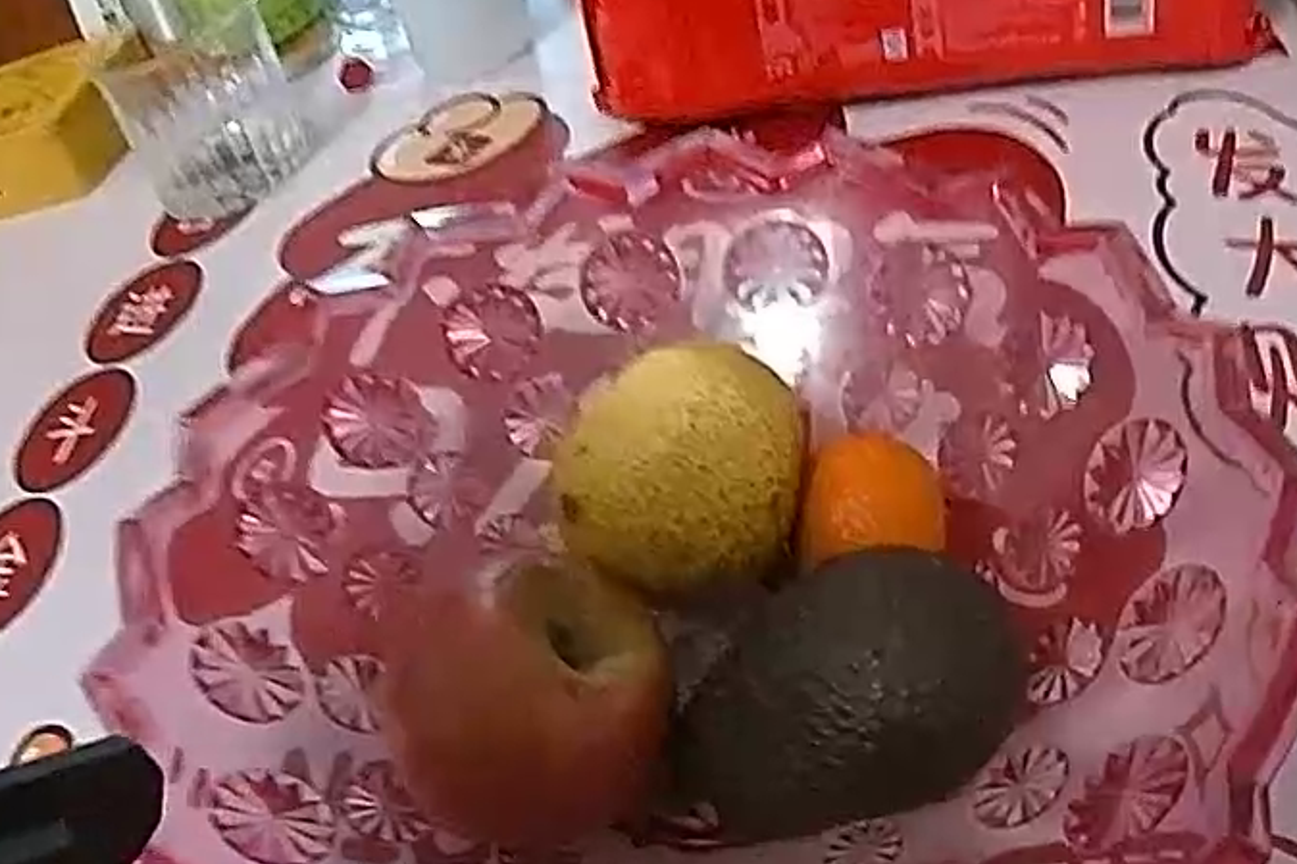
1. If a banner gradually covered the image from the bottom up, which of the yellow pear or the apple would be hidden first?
The apple.
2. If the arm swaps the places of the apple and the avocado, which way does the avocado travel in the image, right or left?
Left.
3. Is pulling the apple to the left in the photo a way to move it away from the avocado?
Yes.
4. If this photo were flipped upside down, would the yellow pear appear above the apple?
No.
